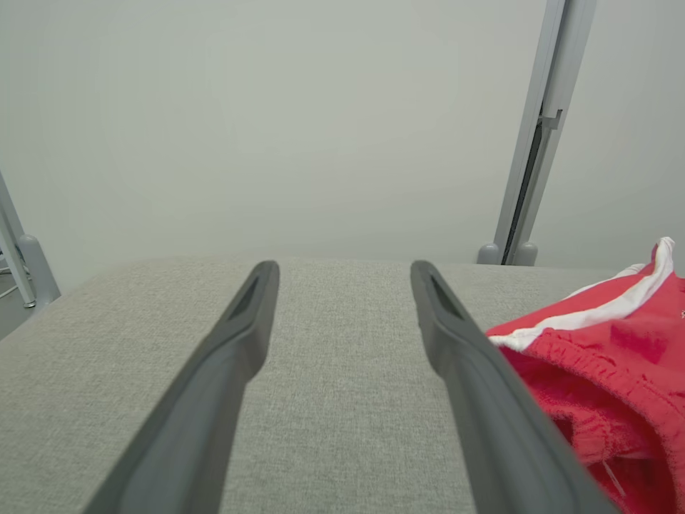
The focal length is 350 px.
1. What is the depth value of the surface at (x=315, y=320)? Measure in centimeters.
30.2 cm
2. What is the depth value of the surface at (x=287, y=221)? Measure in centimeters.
75.8 cm
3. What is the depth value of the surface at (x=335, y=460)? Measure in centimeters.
18.7 cm
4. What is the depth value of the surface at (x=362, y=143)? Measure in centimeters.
66.9 cm
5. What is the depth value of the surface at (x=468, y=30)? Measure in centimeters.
56.8 cm
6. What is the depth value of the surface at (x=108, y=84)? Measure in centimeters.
66.4 cm
